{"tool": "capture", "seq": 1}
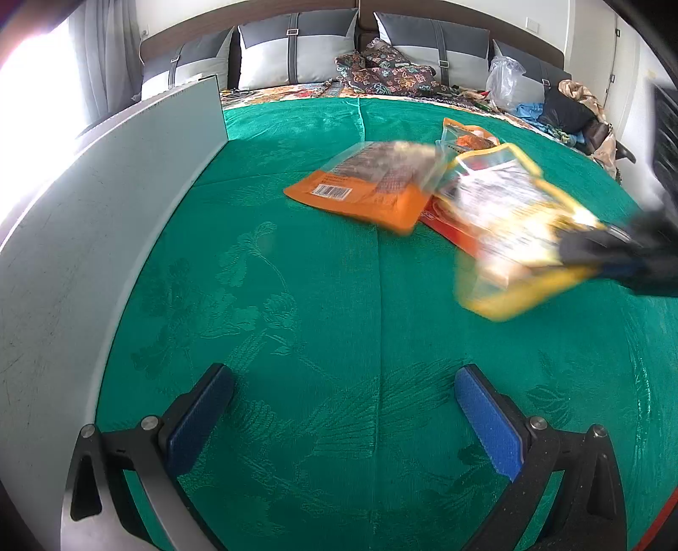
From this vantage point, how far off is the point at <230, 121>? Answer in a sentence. The distance between the lens and the point at <230, 121> is 33.6 cm.
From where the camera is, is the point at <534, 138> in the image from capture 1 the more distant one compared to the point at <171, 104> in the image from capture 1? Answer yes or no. yes
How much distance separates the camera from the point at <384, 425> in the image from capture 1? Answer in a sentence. The point at <384, 425> in the image from capture 1 appears at a camera distance of 9.5 cm.
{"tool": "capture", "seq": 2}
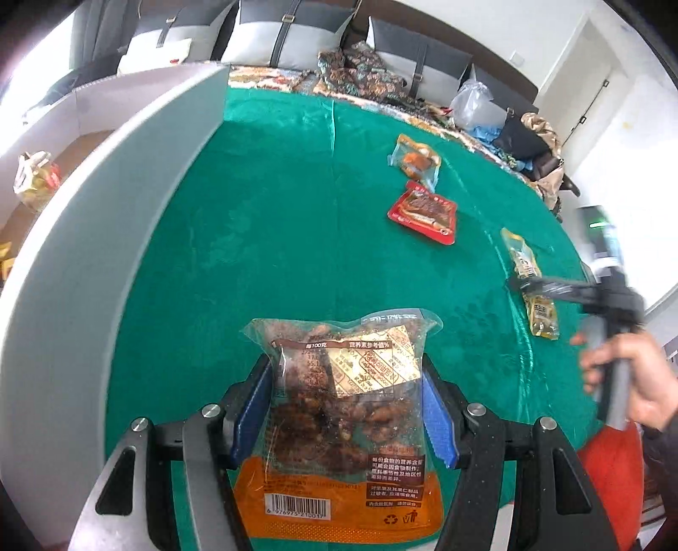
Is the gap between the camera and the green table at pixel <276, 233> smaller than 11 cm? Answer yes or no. no
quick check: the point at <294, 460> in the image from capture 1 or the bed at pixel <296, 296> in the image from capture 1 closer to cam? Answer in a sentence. Looking at the point at <294, 460> in the image from capture 1 and the bed at pixel <296, 296> in the image from capture 1, the camera sits closer to the point at <294, 460> in the image from capture 1.
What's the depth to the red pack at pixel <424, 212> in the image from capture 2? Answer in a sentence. The range from the camera to the red pack at pixel <424, 212> in the image from capture 2 is 28.0 cm.
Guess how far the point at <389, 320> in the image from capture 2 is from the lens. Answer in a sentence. The point at <389, 320> in the image from capture 2 is at a depth of 12.1 cm.
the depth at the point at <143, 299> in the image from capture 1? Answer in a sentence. As far as I can tell, the point at <143, 299> in the image from capture 1 is 13.2 cm from the camera.
